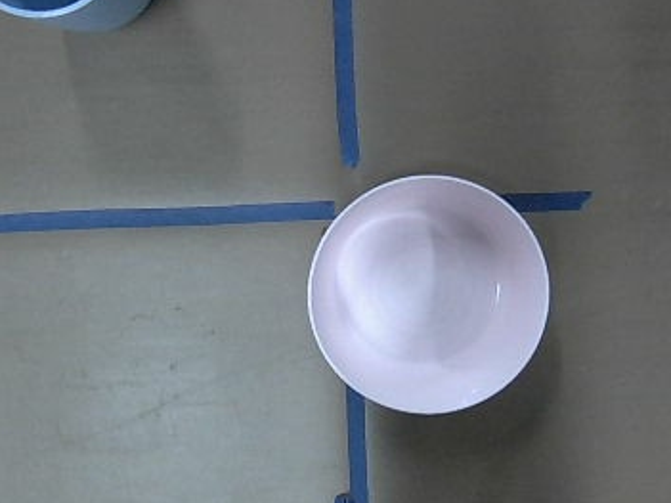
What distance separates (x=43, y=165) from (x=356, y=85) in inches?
6.84

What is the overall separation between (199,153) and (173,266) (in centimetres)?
6.3

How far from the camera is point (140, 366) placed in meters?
0.488

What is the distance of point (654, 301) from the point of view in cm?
47.8

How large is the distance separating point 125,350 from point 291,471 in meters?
0.114

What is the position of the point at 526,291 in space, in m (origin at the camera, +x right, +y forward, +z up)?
(0.097, 0.447, -0.020)

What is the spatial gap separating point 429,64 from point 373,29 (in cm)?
3.4

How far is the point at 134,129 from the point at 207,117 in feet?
0.130

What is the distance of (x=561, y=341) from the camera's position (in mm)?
482

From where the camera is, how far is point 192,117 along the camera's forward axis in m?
0.475

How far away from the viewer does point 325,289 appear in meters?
0.464

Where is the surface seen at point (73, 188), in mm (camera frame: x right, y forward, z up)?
(-141, 480, 34)

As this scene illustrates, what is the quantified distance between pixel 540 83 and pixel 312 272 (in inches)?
6.23

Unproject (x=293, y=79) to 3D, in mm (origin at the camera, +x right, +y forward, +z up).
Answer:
(-22, 471, 91)

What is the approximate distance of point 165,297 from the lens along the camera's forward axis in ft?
1.588

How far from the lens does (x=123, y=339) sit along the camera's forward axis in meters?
0.487

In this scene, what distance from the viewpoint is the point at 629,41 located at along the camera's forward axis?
465 mm

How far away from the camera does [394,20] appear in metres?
0.467
